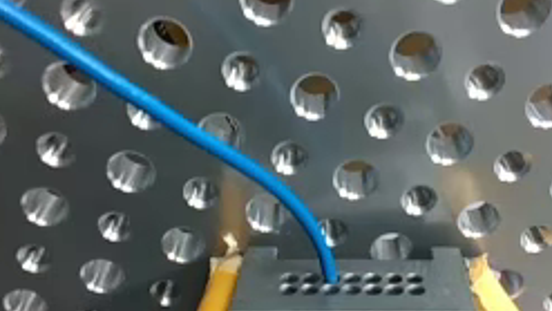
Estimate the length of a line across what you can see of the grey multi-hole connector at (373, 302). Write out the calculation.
Physical size: about 3.9 cm
Endpoints: (233, 302), (472, 302)
Size in the image = 472 - 233 = 239 px
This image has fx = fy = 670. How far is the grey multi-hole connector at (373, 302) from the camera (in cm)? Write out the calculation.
Distance from the camera = focal length * physical size / size in the image = 670 * 3.9 / 239 = 10.9 cm
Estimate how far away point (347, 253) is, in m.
0.148
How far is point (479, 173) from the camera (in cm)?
13.7
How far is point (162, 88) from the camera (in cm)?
12.5
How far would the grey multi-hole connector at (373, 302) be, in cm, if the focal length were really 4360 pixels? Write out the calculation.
Distance from the camera = focal length * physical size / size in the image = 4360 * 3.9 / 239 = 71.1 cm
